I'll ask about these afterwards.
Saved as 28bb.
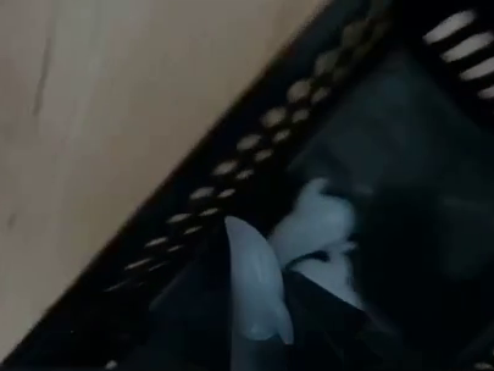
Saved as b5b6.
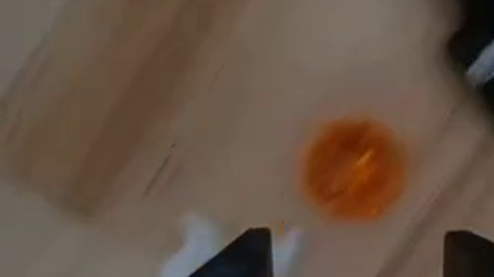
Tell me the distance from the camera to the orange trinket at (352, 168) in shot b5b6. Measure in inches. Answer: About 5.3 inches from the camera.
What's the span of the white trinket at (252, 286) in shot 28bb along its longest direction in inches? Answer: About 1.1 inches.
